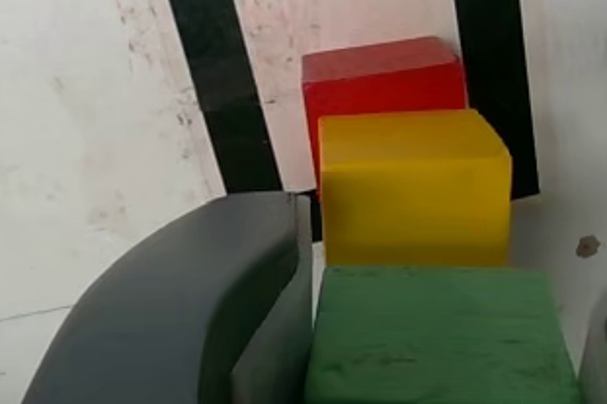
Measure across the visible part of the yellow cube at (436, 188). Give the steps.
True span ~ 3.8 cm
Edge pixels: (323, 188), (510, 188)
Apparent span = 510 - 323 = 187 px
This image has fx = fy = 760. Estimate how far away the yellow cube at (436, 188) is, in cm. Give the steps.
Distance = focal length * true span / apparent span = 760 * 3.8 / 187 = 15.4 cm
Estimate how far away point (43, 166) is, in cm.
24.5
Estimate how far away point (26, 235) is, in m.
0.256
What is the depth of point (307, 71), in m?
0.208
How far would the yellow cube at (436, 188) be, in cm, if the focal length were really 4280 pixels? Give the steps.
Distance = focal length * true span / apparent span = 4280 * 3.8 / 187 = 87.0 cm
